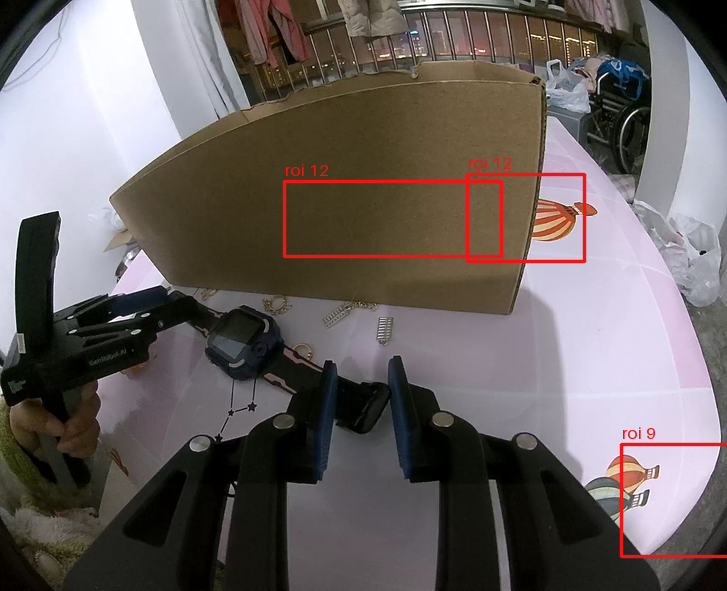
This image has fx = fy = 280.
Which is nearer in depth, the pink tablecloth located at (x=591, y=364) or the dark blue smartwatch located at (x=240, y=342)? the pink tablecloth
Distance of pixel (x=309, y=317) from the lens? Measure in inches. 7 inches
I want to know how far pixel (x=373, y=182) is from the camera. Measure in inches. 4 inches
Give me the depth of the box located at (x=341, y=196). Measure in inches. 4 inches
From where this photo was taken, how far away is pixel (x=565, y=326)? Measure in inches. 5 inches
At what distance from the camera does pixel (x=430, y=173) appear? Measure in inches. 3 inches
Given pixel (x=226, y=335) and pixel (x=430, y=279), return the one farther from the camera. pixel (x=226, y=335)
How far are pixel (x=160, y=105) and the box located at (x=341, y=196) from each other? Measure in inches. 54 inches
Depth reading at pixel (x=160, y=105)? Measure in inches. 30 inches
